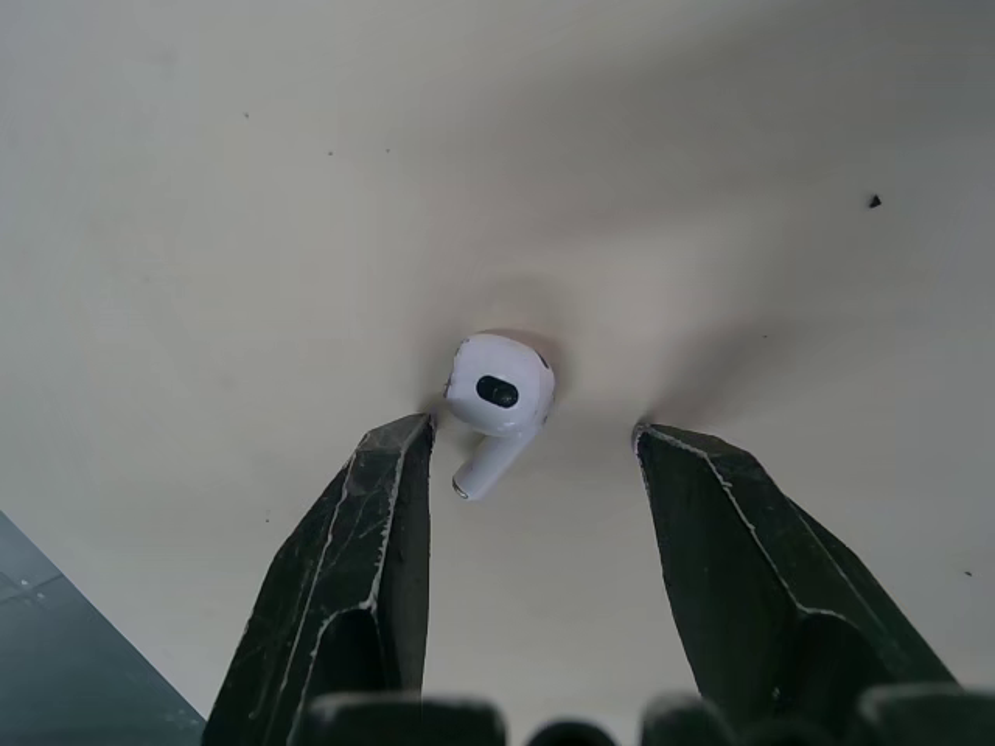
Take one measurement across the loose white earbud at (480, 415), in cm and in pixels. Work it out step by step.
Physical span ≈ 1.5 cm
Edge pixels: (449, 406), (537, 433)
Span in pixels = √((537 - 449)² + (433 - 406)²) = 92 px
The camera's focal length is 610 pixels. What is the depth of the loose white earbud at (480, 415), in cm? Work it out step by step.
Depth = focal length × physical span / span in pixels = 610 × 1.5 / 92 = 9.9 cm
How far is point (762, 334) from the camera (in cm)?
9.5
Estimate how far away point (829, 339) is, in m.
0.094
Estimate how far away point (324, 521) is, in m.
0.071
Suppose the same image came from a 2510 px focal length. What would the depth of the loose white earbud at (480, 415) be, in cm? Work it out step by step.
Depth = focal length × physical span / span in pixels = 2510 × 1.5 / 92 = 40.9 cm
